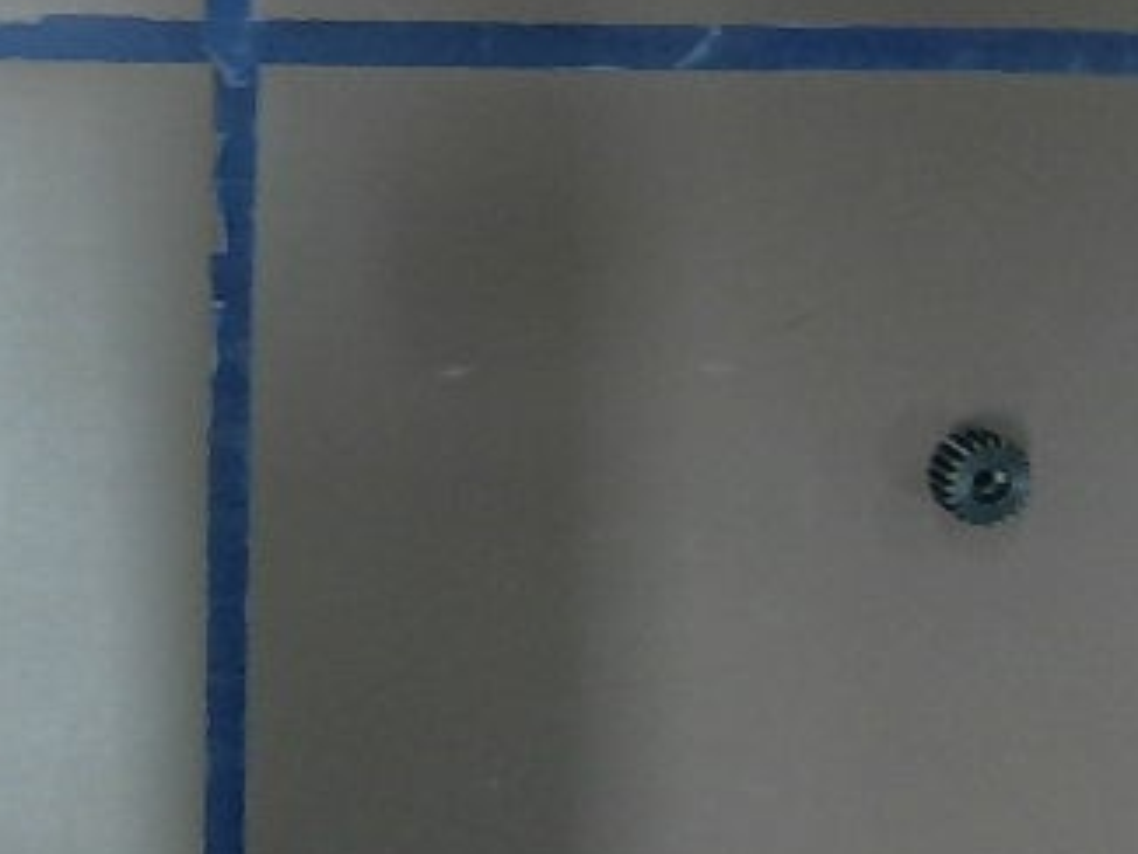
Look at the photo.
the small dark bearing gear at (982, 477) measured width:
2.3cm
